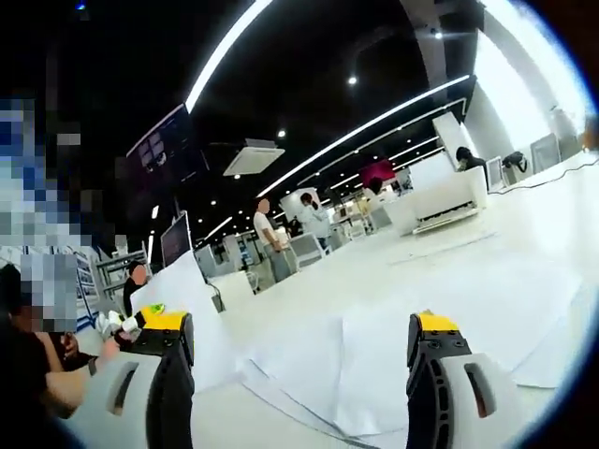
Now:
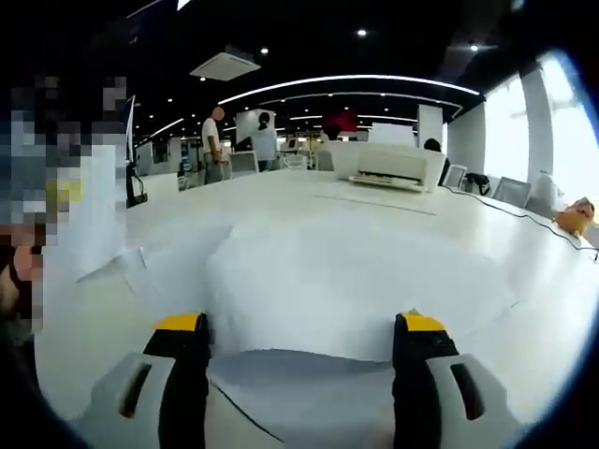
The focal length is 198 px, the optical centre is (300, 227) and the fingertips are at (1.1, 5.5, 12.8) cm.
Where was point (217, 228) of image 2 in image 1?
[320, 325]
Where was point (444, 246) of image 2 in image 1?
[514, 264]
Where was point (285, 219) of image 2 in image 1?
[377, 299]
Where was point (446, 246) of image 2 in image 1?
[517, 262]
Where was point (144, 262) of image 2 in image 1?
[263, 371]
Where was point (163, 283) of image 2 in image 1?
[293, 387]
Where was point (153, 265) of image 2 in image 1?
[273, 372]
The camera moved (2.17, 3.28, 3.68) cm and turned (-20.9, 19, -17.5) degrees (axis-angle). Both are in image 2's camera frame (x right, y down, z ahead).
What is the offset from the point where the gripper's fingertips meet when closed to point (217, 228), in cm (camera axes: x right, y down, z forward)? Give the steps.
Same point in image 1: (320, 325)
Lens distortion: too large to triangulate
Depth by eye ≈ 26.6 cm
Right of the camera ≈ -11.9 cm
Down from the camera ≈ 0.2 cm
From the fingertips = (right, down, depth) - fingertips = (-11.9, 0.2, 26.6) - (1.1, 5.5, 12.8) = (-13.0, -5.3, 13.8) cm
Between the fingers? no
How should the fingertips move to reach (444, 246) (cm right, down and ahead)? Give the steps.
Same point in image 1: (514, 264)
Lens distortion: too large to triangulate
Depth by eye ≈ 20.6 cm
Right of the camera ≈ 18.7 cm
Down from the camera ≈ 2.5 cm
From the fingertips = (right, down, depth) - fingertips = (18.7, 2.5, 20.6) - (1.1, 5.5, 12.8) = (17.6, -3.0, 7.8) cm
Between the fingers? no
